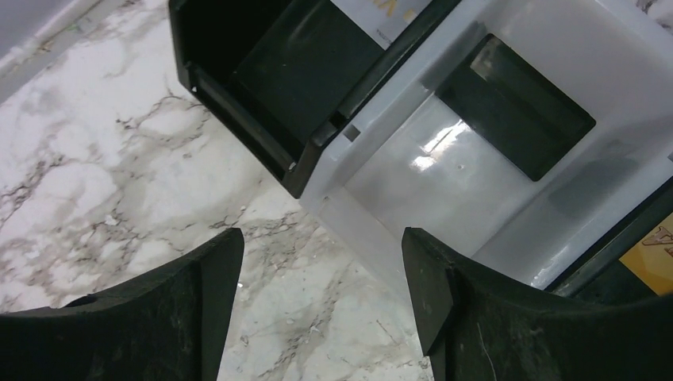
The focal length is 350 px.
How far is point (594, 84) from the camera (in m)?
0.20
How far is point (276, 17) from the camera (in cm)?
25.3
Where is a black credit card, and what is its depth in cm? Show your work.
Pixel: (514, 107)
Opposite edges: (487, 140), (542, 76)
Apparent span = √((542 − 487)² + (140 − 76)²) = 84 px
Real span ≈ 5.3 cm
Depth = focal length × real span ÷ apparent span = 350 × 5.3 ÷ 84 = 22.1 cm
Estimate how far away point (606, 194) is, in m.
0.15
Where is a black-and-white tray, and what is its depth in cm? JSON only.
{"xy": [397, 182], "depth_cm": 24.3}
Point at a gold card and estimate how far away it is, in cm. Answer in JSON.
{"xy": [652, 258], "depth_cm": 21.2}
